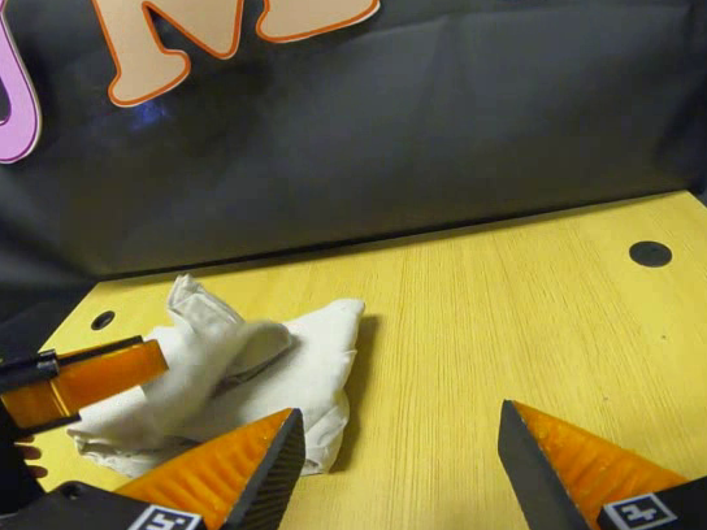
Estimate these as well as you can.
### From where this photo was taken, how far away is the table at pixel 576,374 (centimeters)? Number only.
34.5

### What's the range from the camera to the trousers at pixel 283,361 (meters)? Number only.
0.432

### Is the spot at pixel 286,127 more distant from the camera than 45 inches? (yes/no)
no

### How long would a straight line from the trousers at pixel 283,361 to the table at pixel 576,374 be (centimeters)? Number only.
29.7

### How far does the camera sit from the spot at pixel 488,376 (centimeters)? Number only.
38.3

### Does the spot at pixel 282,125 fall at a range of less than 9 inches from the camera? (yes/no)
no

